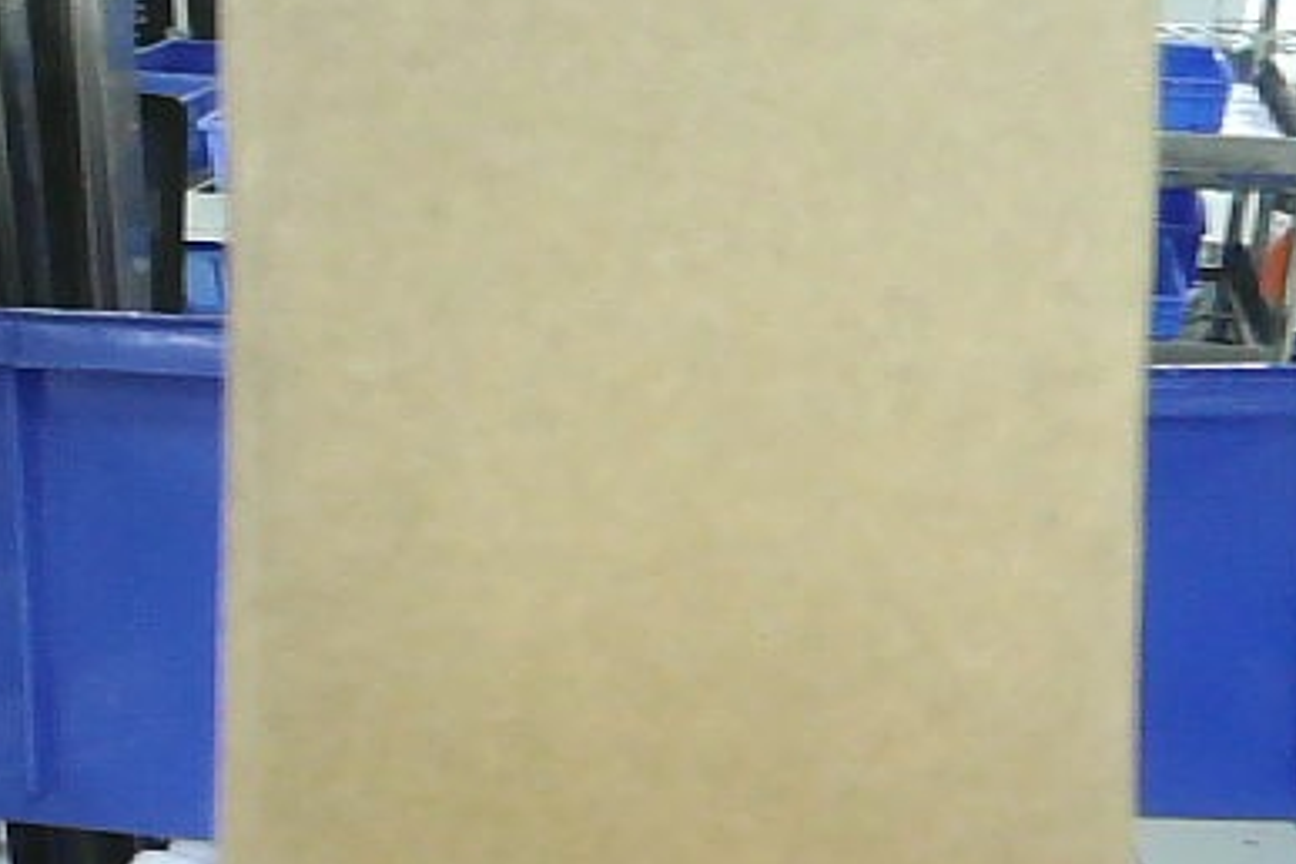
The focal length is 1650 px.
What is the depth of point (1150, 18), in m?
0.076
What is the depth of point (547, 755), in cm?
7.3
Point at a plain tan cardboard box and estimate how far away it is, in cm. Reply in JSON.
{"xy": [678, 708], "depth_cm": 7.3}
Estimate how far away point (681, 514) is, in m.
0.073
